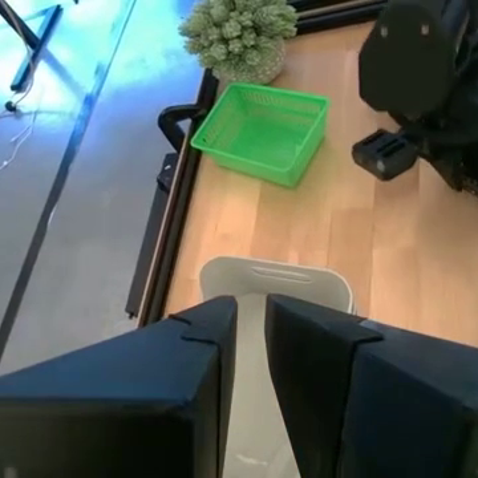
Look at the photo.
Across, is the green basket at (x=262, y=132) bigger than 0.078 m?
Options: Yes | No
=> Yes
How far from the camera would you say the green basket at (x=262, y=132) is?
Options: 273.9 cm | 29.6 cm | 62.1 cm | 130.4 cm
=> 62.1 cm
